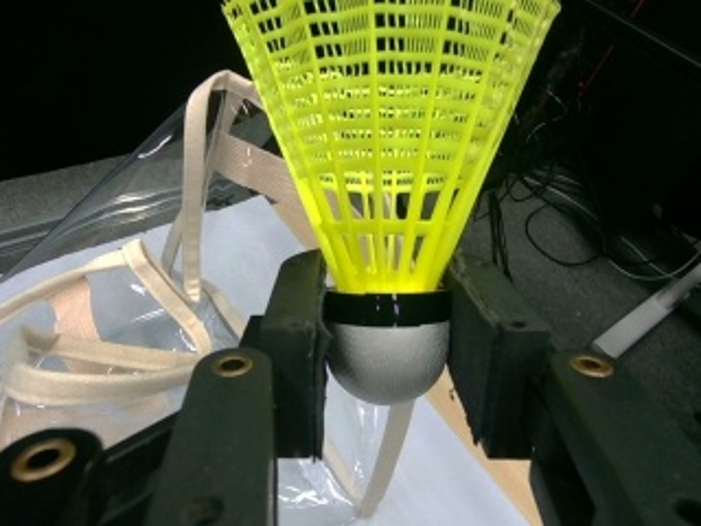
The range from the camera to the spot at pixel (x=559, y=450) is 2.7in.
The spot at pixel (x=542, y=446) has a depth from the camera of 2.9in.
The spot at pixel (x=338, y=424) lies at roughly 13.3in from the camera.
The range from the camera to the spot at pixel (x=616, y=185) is 59.4in.
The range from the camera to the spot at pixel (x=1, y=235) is 44.8in.
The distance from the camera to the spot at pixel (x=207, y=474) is 2.0in.
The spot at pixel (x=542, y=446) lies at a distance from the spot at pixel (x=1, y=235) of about 54.5in.
